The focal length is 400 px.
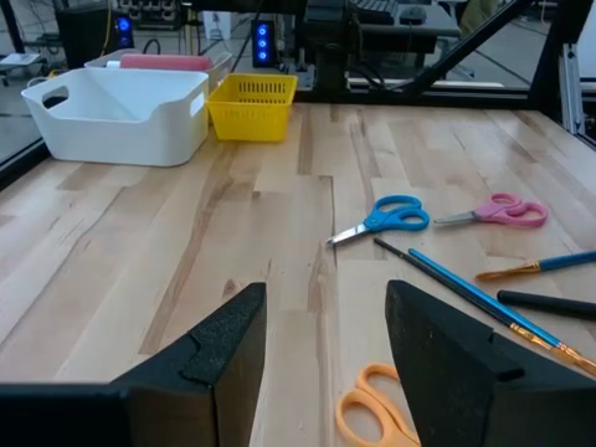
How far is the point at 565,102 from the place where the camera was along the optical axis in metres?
0.645

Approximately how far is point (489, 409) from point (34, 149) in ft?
1.880

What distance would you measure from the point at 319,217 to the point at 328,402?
0.202 meters

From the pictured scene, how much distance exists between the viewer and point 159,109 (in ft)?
1.460

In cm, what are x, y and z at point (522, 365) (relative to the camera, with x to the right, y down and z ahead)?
(3.5, 2.2, 6.2)

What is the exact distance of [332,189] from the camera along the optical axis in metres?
0.453

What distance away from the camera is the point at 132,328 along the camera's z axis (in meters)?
0.278

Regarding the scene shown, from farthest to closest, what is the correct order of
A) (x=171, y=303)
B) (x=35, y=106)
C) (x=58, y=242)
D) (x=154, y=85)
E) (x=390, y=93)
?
(x=390, y=93) > (x=154, y=85) > (x=35, y=106) > (x=58, y=242) > (x=171, y=303)

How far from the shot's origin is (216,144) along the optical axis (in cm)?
55.2

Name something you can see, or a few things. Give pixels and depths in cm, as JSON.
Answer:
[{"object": "pink tube", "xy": [160, 61], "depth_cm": 60.0}]

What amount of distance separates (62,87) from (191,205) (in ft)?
0.934

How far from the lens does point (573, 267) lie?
346mm

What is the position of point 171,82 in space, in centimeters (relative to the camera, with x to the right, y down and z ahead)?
(-18.0, -20.1, 57.0)

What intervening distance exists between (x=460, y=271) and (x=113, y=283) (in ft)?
0.931

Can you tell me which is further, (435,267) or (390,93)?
(390,93)

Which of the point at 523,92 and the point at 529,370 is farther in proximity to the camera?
the point at 523,92

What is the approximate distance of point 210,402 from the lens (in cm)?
5.7

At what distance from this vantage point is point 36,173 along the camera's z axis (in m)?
0.473
